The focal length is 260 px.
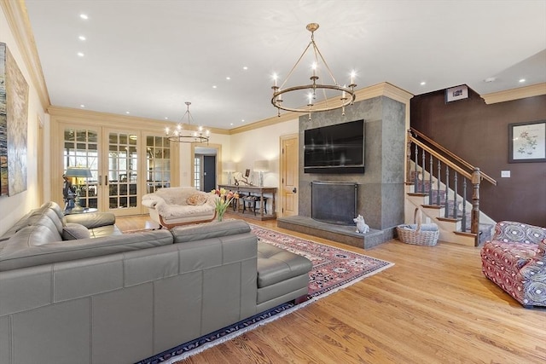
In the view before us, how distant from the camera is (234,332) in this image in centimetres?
193

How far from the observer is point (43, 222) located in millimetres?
2156

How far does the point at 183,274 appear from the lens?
164 cm

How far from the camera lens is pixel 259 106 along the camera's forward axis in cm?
581

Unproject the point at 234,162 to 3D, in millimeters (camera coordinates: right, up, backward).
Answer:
(-1277, 646, -8594)

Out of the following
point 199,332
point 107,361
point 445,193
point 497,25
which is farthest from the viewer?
point 445,193

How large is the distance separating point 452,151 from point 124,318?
623 centimetres

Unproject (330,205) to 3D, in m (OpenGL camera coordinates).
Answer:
(1.16, -0.48, -5.25)

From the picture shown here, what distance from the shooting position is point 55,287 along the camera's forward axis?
4.13 feet

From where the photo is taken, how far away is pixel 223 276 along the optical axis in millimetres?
1812

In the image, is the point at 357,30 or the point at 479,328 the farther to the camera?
the point at 357,30

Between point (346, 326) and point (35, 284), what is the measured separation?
6.51ft

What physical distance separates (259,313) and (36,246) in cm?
153

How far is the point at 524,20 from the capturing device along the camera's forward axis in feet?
8.56

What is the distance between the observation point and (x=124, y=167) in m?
6.96

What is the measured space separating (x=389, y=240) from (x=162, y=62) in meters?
4.59

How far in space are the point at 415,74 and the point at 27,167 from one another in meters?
5.50

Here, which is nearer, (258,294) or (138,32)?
(258,294)

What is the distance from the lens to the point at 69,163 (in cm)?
626

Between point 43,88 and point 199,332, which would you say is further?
point 43,88

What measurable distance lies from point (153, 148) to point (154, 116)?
992 mm

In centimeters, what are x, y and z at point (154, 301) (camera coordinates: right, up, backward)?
(-70, -71, -154)

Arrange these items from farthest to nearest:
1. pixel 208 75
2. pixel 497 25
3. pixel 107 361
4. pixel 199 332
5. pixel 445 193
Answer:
pixel 445 193, pixel 208 75, pixel 497 25, pixel 199 332, pixel 107 361
